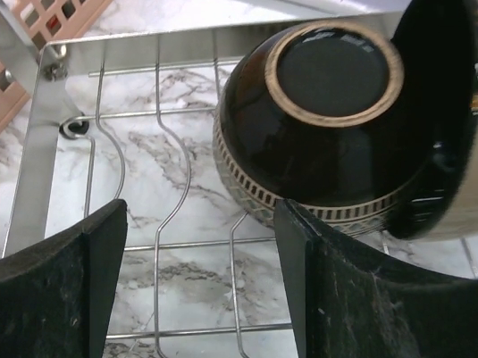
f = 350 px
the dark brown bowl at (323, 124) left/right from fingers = right by 4.8 centimeters
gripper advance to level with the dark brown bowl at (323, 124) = 1.5 centimeters
